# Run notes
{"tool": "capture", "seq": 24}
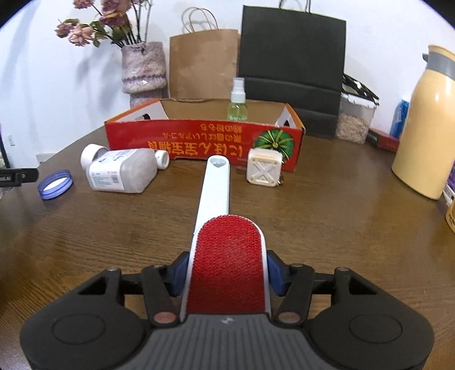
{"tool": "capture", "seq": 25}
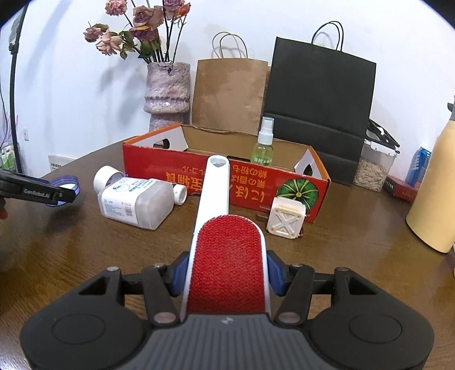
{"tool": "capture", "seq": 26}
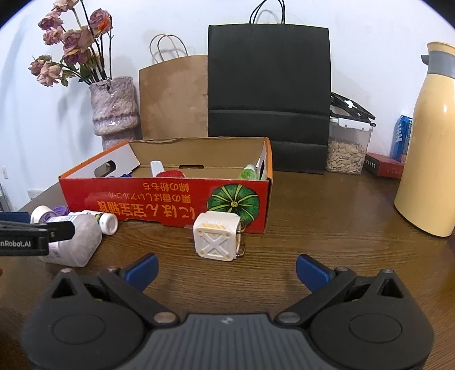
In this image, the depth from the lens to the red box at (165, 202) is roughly 25.1 cm.
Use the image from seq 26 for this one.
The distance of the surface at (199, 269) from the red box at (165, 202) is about 9.4 cm.
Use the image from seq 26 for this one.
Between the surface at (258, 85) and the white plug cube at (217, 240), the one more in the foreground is the white plug cube at (217, 240).
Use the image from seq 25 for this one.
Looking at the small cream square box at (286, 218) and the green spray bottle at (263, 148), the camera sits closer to the small cream square box.
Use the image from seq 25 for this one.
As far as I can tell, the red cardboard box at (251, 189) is 30.0 cm from the camera.
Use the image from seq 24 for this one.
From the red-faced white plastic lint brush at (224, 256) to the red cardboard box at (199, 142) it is 23.2 cm.
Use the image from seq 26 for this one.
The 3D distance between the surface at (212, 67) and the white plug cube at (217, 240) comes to 36.6 cm.
